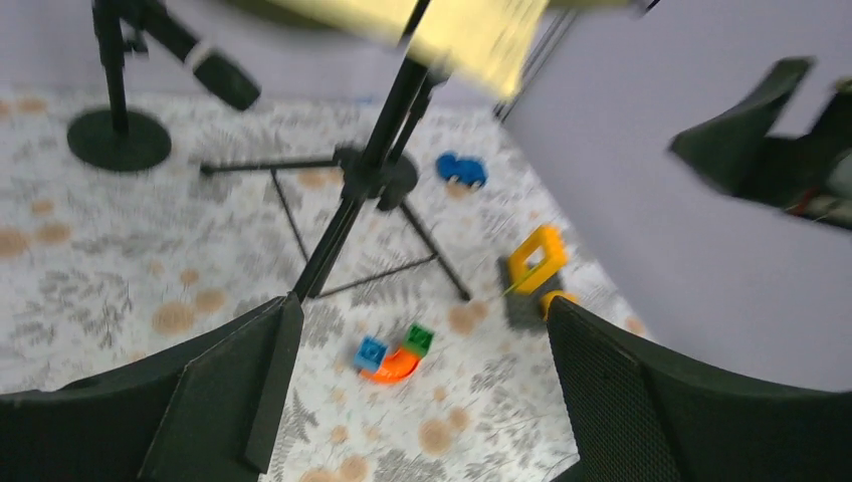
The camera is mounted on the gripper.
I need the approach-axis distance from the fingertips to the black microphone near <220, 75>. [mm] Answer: About 337 mm.
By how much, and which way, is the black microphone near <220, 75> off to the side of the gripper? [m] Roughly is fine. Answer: Left: 0.21 m.
